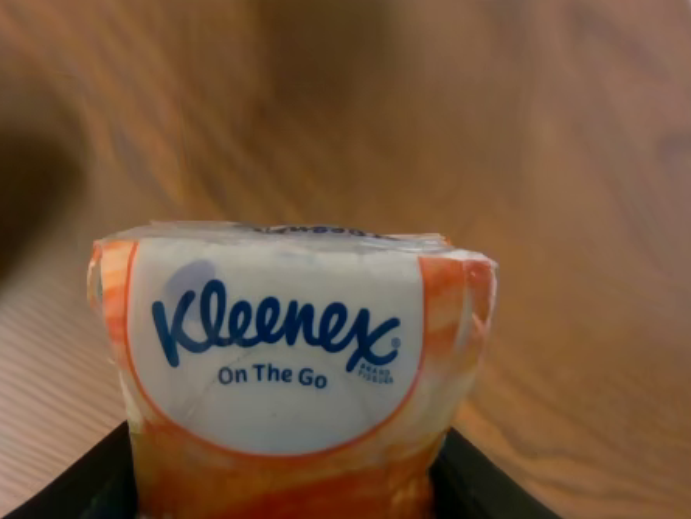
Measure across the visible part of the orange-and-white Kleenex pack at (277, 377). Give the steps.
True size: about 4.8 cm
Edge pixels: (121, 377), (472, 377)
Size in the image = 472 - 121 = 351 px
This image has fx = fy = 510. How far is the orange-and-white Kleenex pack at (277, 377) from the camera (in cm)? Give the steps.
Depth = focal length * true size / size in the image = 510 * 4.8 / 351 = 7.0 cm
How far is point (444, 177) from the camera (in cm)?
27.2
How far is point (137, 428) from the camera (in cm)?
6.9
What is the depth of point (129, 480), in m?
0.073
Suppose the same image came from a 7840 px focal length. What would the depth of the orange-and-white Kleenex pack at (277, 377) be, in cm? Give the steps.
Depth = focal length * true size / size in the image = 7840 * 4.8 / 351 = 107.2 cm
